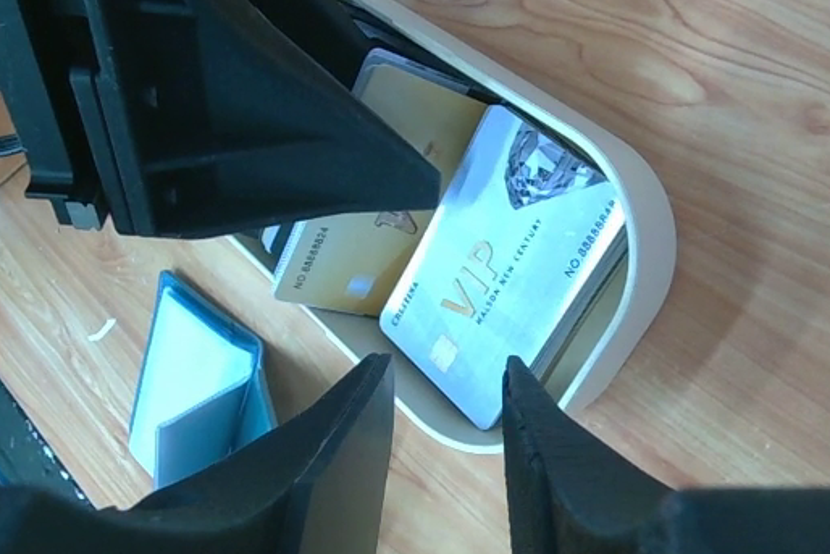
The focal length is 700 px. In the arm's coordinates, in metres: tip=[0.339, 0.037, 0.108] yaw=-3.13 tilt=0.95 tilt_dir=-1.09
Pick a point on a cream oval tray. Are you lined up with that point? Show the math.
Cream oval tray: pixel (625, 307)
Spot straight below the gripper: (560, 338)
Error right in the picture ≈ 0.024 m
Error up in the picture ≈ 0.011 m
Picture right, in the arm's axes = (cos(yaw), sin(yaw)) = (cos(-3.13), sin(-3.13)) = (-1.000, -0.012)
Picture up, in the arm's axes = (-sin(yaw), cos(yaw)) = (0.012, -1.000)
Move = error right × picture right + error up × picture up = 0.024 × (-1.000, -0.012) + 0.011 × (0.012, -1.000) = (-0.024, -0.011) m
Goal = tip + move = (0.339, 0.037) + (-0.024, -0.011) = (0.315, 0.026) m
Distance to move = √((-0.024)² + (-0.011)²) = 0.026 m
Lined up (within 0.02 m)? 0.026 ≥ 0.02, so no
